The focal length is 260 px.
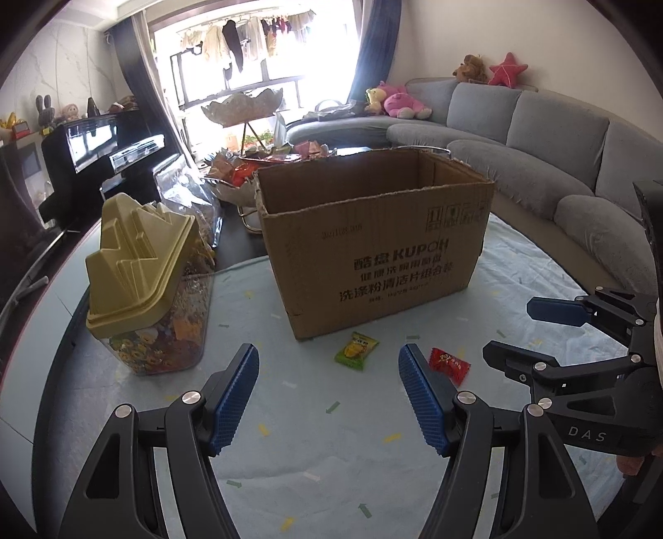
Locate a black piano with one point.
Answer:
(100, 154)

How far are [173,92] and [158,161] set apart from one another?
2.319 m

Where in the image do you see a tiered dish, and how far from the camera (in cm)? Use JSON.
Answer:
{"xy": [243, 108], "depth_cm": 41.4}

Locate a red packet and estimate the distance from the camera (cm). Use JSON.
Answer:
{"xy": [448, 365], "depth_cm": 21.7}

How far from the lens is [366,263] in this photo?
8.90 inches

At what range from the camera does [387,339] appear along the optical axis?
265 millimetres

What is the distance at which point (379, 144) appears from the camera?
67.84 inches

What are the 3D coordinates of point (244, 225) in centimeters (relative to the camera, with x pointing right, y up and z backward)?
(-18.2, 12.1, -52.2)

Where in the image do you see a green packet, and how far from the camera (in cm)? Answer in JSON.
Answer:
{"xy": [356, 350], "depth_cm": 24.4}

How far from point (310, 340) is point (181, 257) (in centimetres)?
17.9

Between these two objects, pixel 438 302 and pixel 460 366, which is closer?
pixel 460 366

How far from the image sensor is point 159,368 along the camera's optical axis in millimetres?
241

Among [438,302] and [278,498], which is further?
[438,302]

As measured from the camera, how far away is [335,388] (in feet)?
0.749

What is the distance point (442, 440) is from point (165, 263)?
28.1cm

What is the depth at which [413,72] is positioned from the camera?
205.4 centimetres

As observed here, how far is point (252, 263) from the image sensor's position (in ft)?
1.305

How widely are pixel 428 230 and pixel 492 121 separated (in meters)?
1.819

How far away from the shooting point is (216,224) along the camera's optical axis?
20.06 inches

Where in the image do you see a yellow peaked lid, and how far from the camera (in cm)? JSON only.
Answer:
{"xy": [145, 286], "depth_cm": 20.0}

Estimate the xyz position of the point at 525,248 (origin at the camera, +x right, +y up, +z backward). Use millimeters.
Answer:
(357, 60, -357)

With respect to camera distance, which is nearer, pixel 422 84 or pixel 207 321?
pixel 207 321

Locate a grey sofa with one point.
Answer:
[539,137]
